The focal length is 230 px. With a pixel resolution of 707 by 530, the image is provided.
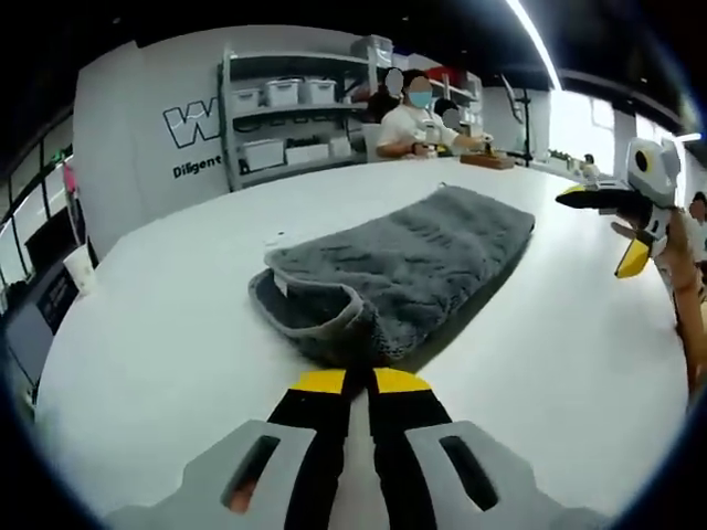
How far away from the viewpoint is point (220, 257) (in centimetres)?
28.1

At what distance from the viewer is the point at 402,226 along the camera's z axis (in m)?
0.270

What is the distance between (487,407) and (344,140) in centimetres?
271.4

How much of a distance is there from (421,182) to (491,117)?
561.0 cm

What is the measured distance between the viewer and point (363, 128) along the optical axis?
1569 mm

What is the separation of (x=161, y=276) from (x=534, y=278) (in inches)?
18.39

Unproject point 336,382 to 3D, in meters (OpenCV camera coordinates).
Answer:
(-0.009, 0.048, 0.088)

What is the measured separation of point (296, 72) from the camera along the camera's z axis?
193.6 centimetres

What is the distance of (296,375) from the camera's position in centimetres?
13.1

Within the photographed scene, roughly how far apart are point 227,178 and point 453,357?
2584 mm

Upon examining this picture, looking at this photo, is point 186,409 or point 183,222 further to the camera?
point 183,222

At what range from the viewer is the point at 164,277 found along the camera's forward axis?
0.800 feet

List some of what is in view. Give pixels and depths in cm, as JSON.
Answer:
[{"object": "white table", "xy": [166, 331], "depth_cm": 15.8}, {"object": "towel", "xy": [409, 271], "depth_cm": 18.4}]

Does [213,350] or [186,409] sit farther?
[213,350]

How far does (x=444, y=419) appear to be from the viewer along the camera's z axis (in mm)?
63

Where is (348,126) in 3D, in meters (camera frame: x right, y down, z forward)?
(-0.129, -1.787, 2.646)

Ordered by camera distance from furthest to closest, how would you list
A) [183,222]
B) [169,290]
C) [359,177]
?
[359,177] > [183,222] > [169,290]

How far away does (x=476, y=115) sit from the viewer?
370.0 cm
